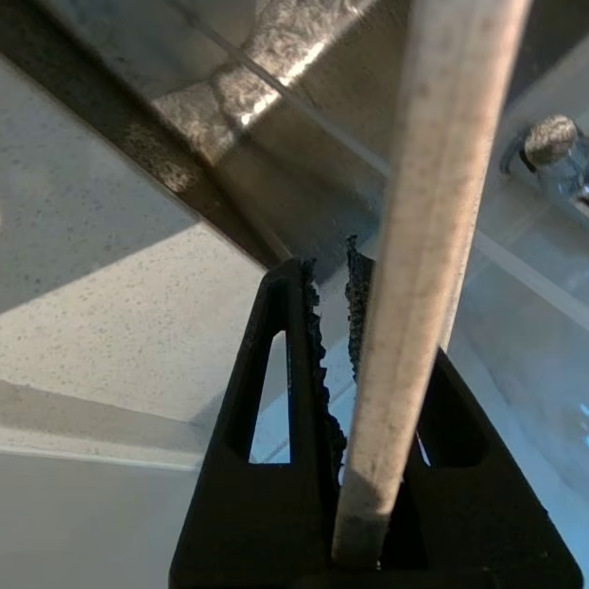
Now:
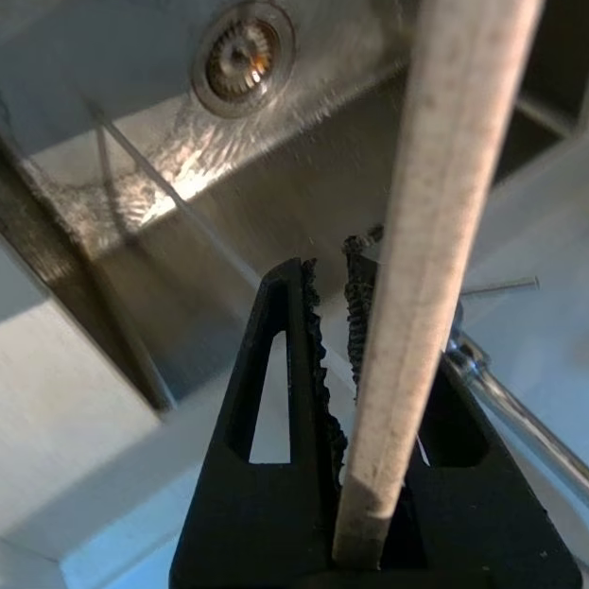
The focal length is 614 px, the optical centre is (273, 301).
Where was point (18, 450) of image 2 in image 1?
[193, 352]
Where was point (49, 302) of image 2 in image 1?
[202, 224]
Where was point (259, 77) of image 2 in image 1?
out of view
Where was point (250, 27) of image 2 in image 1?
out of view
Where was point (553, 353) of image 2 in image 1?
out of view
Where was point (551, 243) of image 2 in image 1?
out of view
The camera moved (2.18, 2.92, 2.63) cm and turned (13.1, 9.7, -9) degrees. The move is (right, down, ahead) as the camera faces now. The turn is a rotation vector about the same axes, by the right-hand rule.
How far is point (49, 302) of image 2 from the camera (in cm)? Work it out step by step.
Match in image 1: (202, 224)
Lens distortion: small
Corrected for the turn = (202, 224) rotated by (-13.1, -9.7, 9) degrees = (96, 346)
Disparity in x = 96 - 49 = 47 px
Pixels from centre = 96 - 273 = -177 px
Depth = (focal length * move right - pixels from centre * move ahead) / disparity = (614 * 2.18 - (-177) * 2.63) / 47 = (1338.52 - (-465.51)) / 47 = 1804.03 / 47 = 38.4 cm
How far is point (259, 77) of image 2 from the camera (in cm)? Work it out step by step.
Match in image 1: out of view, so can't triangulate
Depth by eye ~ 66.6 cm
